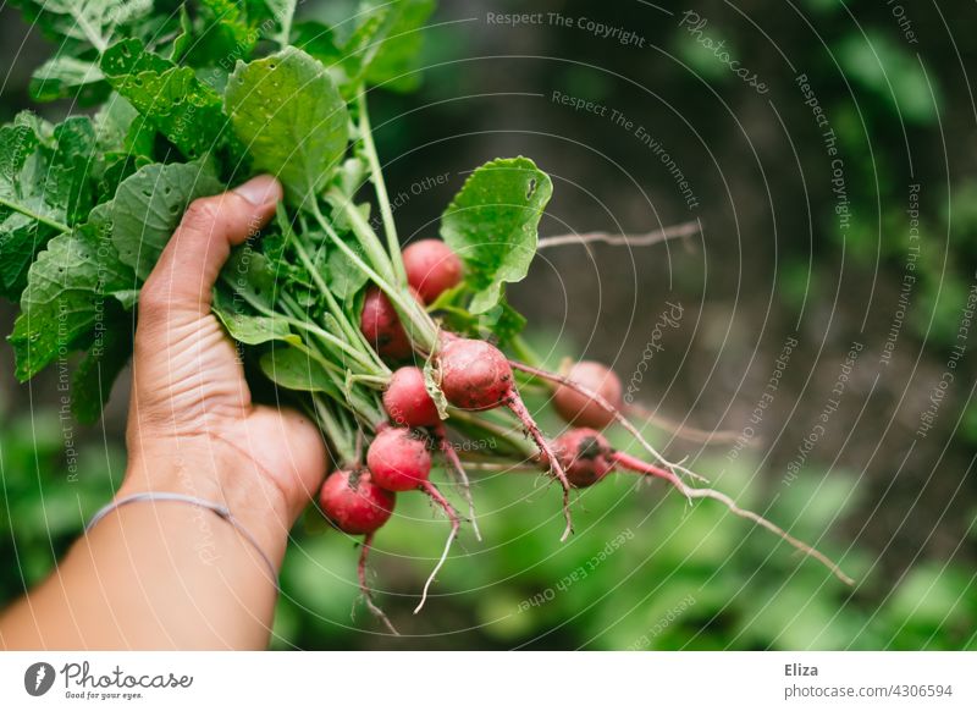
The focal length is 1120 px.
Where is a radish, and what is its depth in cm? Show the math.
Location: (602, 459)
Edges: (558, 440), (854, 582)
Size in the image = sqrt((854 - 558)^2 + (582 - 440)^2) = 328 px
Physical size: about 11.7 cm
Depth = focal length * physical size / size in the image = 1120 * 11.7 / 328 = 40.0 cm
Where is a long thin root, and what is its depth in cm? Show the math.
Location: (730, 506)
Edges: (616, 452), (853, 579)
Size in the image = sqrt((853 - 616)^2 + (579 - 452)^2) = 269 px
Physical size: about 9.6 cm
Depth = focal length * physical size / size in the image = 1120 * 9.6 / 269 = 40.0 cm
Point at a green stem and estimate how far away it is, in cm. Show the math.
Location: (381, 188)
Edges: (359, 93), (403, 284)
Size in the image = sqrt((403 - 359)^2 + (284 - 93)^2) = 196 px
Physical size: about 6.7 cm
Depth = focal length * physical size / size in the image = 1120 * 6.7 / 196 = 38.3 cm
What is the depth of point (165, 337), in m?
0.361
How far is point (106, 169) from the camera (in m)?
0.363
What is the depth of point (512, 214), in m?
0.364
